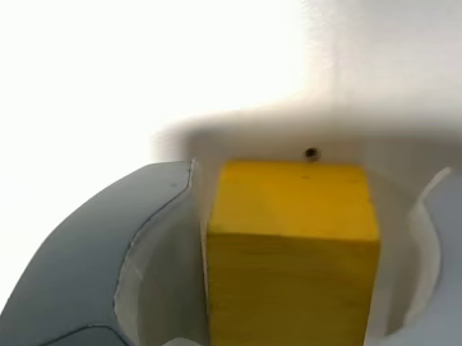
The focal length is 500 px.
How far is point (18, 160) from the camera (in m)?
0.165
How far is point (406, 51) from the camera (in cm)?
12.7
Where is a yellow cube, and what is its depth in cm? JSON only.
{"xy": [294, 243], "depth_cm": 11.3}
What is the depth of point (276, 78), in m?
0.137
